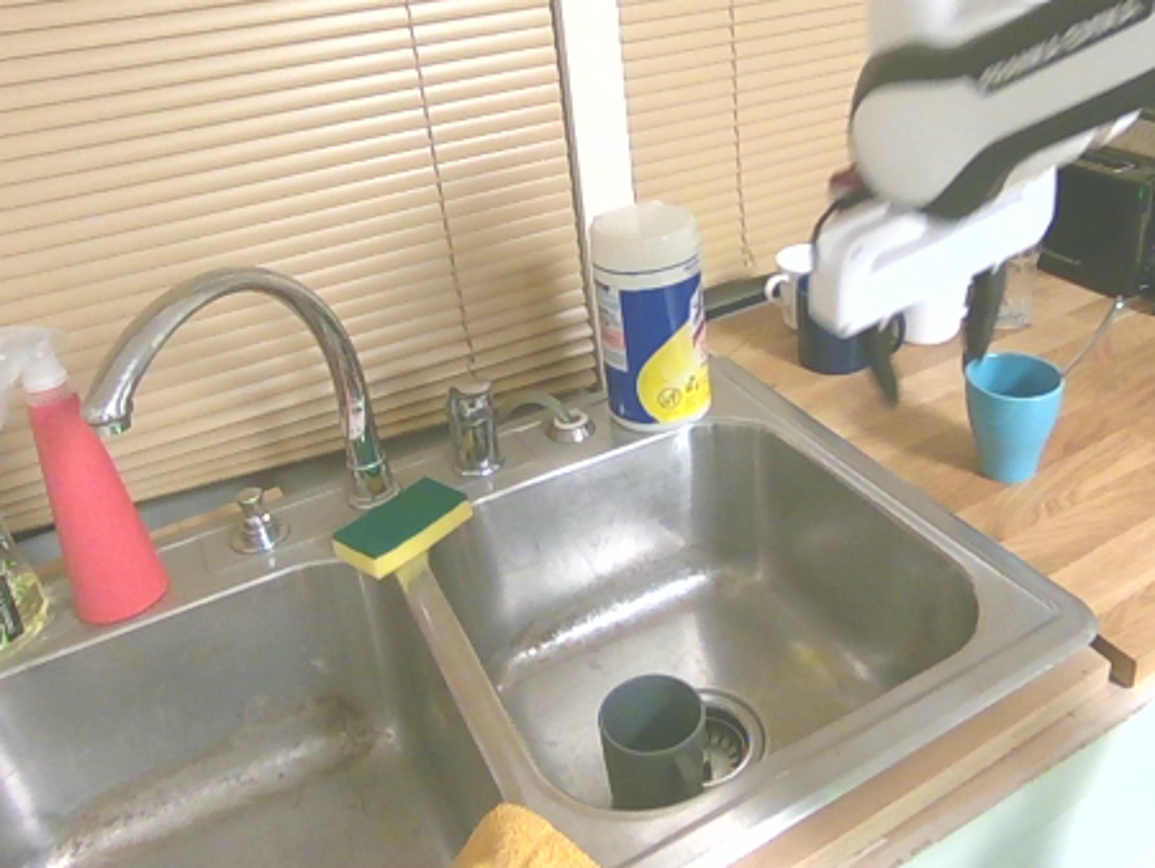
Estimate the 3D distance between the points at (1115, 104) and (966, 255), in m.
0.292
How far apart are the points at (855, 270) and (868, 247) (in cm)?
1.7
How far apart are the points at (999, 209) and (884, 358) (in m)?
0.135
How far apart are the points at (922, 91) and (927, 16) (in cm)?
11.6
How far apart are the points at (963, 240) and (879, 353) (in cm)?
10.2
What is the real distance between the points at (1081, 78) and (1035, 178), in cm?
29.2
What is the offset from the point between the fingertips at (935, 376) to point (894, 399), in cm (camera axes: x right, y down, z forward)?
-3.8, 1.5, -2.6
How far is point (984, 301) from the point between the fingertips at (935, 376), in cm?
7.0
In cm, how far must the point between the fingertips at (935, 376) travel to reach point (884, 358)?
7.3
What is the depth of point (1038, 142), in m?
0.481
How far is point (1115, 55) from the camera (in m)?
0.435
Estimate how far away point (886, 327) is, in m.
0.730
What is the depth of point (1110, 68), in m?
0.439
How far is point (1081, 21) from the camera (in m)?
0.439
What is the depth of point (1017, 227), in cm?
74.5
